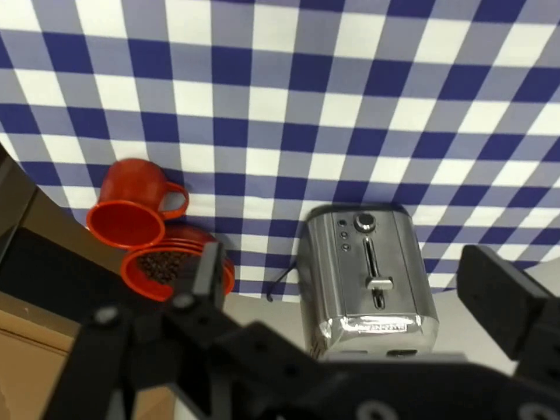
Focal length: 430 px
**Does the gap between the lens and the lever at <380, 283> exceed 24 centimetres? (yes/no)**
Yes.

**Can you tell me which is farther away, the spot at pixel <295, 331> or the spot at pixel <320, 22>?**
spot at pixel <295, 331>

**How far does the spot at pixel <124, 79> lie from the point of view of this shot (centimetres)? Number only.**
45.1

